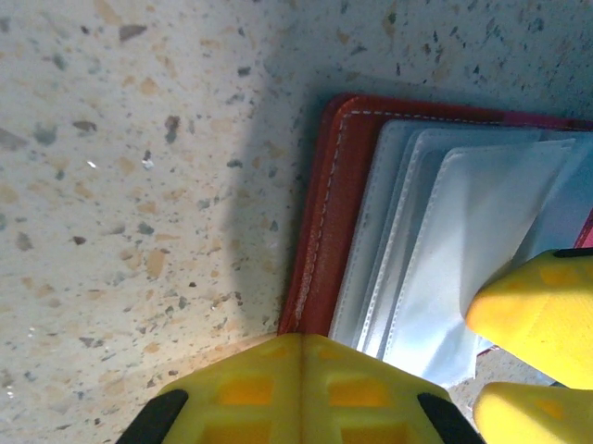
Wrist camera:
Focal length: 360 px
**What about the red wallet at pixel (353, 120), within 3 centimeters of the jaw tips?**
no

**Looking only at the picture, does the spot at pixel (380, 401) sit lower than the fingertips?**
yes

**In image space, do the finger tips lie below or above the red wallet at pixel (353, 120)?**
below

